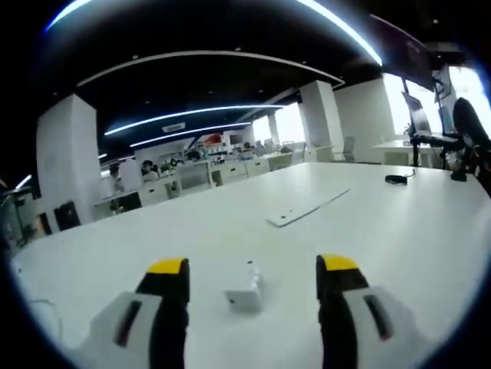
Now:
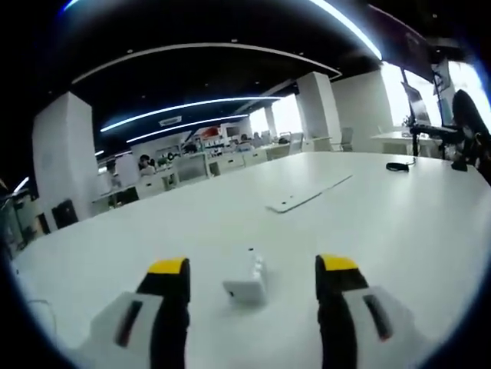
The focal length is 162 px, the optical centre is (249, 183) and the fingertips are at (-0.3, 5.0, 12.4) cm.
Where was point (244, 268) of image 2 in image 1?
[243, 279]
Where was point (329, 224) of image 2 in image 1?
[326, 238]
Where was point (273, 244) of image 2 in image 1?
[271, 256]
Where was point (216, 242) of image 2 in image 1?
[217, 253]
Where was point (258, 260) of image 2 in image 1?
[256, 272]
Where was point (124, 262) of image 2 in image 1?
[128, 268]
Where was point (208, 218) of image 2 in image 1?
[210, 229]
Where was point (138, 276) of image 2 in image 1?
[138, 277]
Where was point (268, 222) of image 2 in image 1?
[267, 235]
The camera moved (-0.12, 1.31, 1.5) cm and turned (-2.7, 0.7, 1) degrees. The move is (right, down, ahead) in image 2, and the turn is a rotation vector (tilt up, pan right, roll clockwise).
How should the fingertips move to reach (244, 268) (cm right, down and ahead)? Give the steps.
Match in image 1: (243, 279)
Lens distortion: too large to triangulate
Depth by eye ≈ 13.2 cm
Right of the camera ≈ -0.5 cm
Down from the camera ≈ 7.6 cm
From the fingertips = (right, down, depth) - fingertips = (-0.5, 7.6, 13.2) - (-0.3, 5.0, 12.4) = (-0.2, 2.6, 0.8) cm
Is that point where the fingertips would close? no
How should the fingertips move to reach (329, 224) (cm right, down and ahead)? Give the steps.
Match in image 1: (326, 238)
Lens distortion: too large to triangulate
Depth by eye ≈ 23.1 cm
Right of the camera ≈ 12.8 cm
Down from the camera ≈ 6.5 cm
From the fingertips = (right, down, depth) - fingertips = (12.8, 6.5, 23.1) - (-0.3, 5.0, 12.4) = (13.1, 1.5, 10.7) cm
Is that point where the fingertips would close? no
